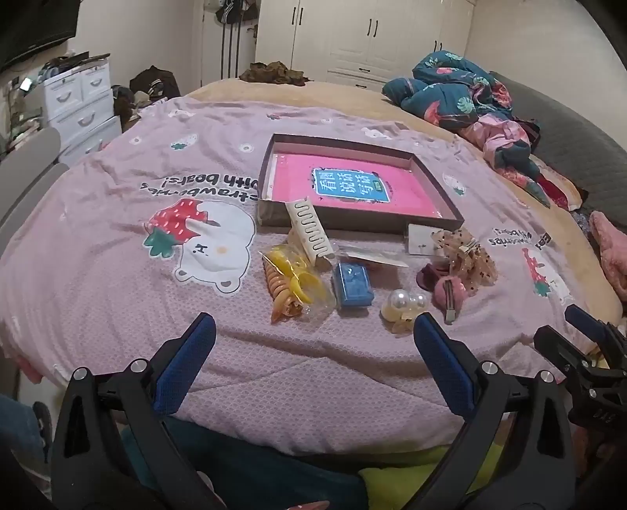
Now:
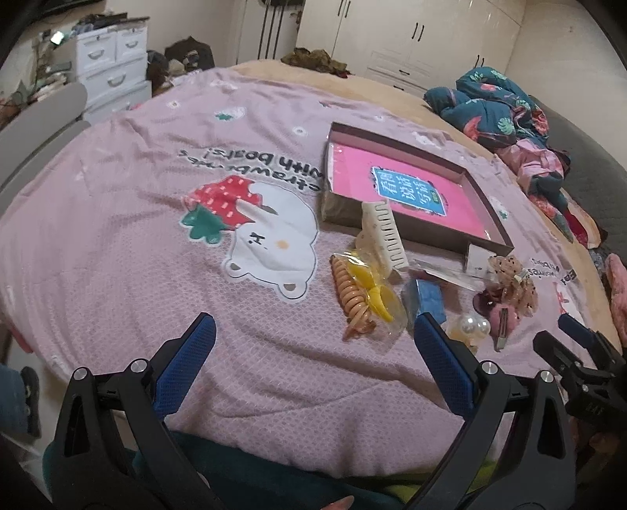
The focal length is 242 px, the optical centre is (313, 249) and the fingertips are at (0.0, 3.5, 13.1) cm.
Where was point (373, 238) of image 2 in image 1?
[297, 233]
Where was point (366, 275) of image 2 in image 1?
[286, 266]
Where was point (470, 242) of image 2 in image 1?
[409, 222]
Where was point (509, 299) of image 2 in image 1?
[458, 270]
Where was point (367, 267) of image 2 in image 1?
[289, 258]
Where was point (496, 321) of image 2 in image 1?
[441, 294]
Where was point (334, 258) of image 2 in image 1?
[264, 255]
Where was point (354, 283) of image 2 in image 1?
[278, 274]
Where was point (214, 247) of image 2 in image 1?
[168, 260]
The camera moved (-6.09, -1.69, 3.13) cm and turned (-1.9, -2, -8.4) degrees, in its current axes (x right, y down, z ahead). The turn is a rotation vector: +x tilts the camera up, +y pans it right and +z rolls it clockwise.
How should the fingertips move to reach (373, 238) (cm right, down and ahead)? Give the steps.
In image 1: (297, 233)
Lens distortion: small
Without the rotation = (297, 233) rotated by (1.9, 2, 8.4) degrees = (309, 223)
Shift in x = 309 - 373 = -64 px
Pixels from centre = 309 - 313 = -4 px
Depth = (focal length * move right - pixels from centre * move ahead) / shift = (242 * (-6.09) - (-4) * 3.13) / (-64) = (-1473.78 - (-12.52)) / (-64) = -1461.26 / (-64) = 22.8 cm
Right of the camera: about 5.8 cm
Down from the camera: about -1.1 cm
Offset = (right, down, depth) - fingertips = (5.8, -1.1, 22.8) - (0.0, 3.5, 13.1) = (5.8, -4.6, 9.7) cm
Would the fingertips close on that exact spot? no
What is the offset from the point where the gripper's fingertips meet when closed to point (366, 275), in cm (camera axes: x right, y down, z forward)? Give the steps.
In image 1: (286, 266)
Lens distortion: small
Without the rotation = (286, 266) rotated by (1.9, 2, 8.4) degrees = (293, 254)
Shift in x = 293 - 366 = -73 px
Pixels from centre = 293 - 313 = -20 px
Depth = (focal length * move right - pixels from centre * move ahead) / shift = (242 * (-6.09) - (-20) * 3.13) / (-73) = (-1473.78 - (-62.6)) / (-73) = -1411.18 / (-73) = 19.3 cm
Right of the camera: about 4.4 cm
Down from the camera: about 2.1 cm
Offset = (right, down, depth) - fingertips = (4.4, 2.1, 19.3) - (0.0, 3.5, 13.1) = (4.4, -1.4, 6.2) cm
Would the fingertips close on that exact spot? no
